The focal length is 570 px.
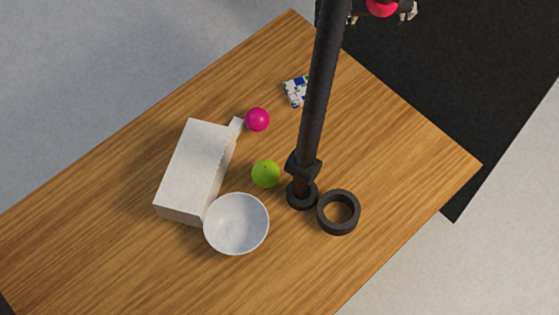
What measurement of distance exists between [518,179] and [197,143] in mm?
1343

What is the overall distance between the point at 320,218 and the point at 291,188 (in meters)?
0.109

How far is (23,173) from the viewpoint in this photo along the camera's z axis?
7.251ft

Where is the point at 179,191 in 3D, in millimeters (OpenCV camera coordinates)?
(-235, 80, 1359)

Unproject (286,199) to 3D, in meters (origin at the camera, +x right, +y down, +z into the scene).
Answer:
(0.017, 0.106, 1.439)

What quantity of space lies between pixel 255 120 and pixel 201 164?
0.191 metres

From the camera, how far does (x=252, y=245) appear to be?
1367 mm

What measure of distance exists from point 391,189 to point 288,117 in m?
0.340

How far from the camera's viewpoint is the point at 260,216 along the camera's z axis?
4.573ft

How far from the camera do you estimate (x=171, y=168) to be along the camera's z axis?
1387 millimetres

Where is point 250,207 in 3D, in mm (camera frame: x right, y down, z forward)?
(-72, 122, 1407)

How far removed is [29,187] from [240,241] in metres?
1.165

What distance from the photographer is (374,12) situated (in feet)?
3.427

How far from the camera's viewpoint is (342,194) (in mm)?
1393

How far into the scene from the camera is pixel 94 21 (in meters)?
2.544

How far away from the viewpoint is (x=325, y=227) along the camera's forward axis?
1373 millimetres

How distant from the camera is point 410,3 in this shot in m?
1.058

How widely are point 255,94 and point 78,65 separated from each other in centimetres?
118.1
